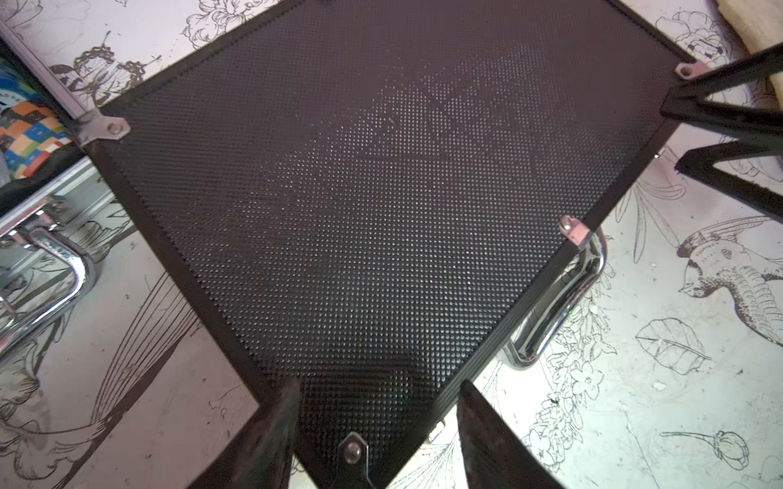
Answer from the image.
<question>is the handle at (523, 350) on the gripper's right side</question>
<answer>yes</answer>
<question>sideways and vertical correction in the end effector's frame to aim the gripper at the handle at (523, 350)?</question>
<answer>right 9.1 centimeters / down 4.8 centimeters</answer>
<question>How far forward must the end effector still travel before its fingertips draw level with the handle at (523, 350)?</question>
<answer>6.1 centimeters</answer>
